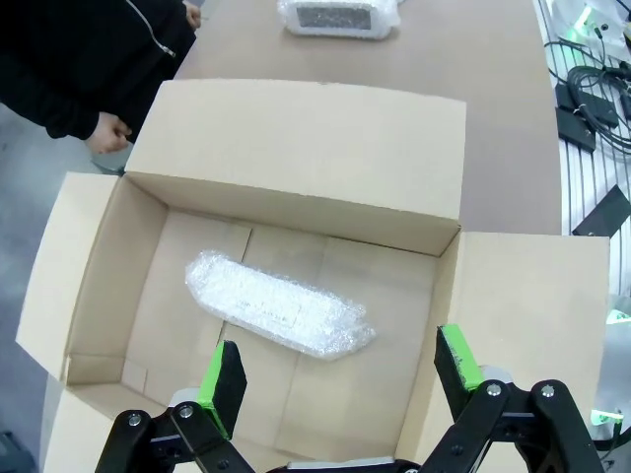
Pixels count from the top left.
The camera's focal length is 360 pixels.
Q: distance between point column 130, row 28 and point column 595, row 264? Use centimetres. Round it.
~76 cm

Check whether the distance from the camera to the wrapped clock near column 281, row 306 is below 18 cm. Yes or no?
No

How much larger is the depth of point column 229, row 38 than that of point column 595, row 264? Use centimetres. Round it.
~32 cm

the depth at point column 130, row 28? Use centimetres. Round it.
~52 cm

